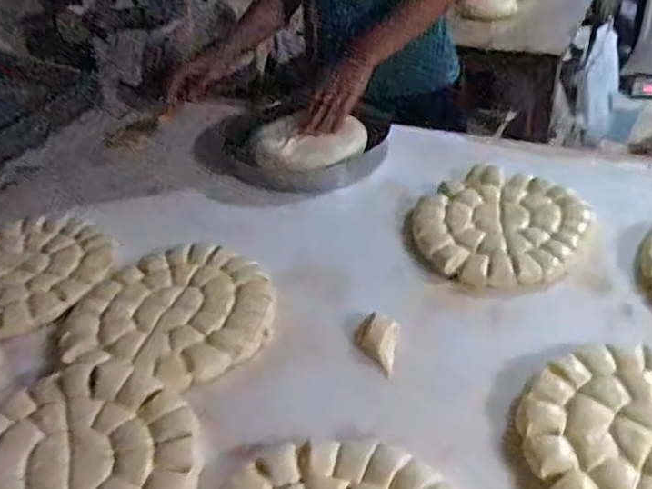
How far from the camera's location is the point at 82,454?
69.0 cm

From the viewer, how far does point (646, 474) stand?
0.602 metres

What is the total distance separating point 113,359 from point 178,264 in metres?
0.192

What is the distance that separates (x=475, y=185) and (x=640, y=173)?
12.10 inches

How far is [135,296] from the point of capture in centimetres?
90.2

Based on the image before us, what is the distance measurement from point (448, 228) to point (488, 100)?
1.128 m

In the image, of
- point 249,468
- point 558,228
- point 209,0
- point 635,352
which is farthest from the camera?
point 209,0

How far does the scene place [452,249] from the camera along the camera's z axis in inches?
36.09

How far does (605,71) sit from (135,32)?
187.5 cm

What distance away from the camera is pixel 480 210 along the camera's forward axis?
98.2 centimetres

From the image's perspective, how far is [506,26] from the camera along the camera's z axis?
200.2cm

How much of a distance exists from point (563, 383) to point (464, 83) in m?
1.378

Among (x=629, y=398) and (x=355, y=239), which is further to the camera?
(x=355, y=239)

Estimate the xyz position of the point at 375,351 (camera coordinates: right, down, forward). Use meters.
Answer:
(0.061, 0.131, 0.778)

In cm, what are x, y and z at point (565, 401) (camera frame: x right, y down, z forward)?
(26.0, 17.1, 67.7)

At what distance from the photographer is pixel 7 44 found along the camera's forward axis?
1.386 m

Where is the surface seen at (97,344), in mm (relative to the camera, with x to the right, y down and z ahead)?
(-290, 127, 830)

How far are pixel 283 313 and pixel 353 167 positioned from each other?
0.424 metres

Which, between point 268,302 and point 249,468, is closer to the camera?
point 249,468

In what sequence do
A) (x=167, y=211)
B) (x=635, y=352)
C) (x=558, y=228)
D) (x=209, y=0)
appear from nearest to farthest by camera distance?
(x=635, y=352) < (x=558, y=228) < (x=167, y=211) < (x=209, y=0)

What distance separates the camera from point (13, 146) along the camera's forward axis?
49.46 inches

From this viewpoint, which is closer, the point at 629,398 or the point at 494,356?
the point at 629,398

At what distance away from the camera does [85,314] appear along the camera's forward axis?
86.7 cm
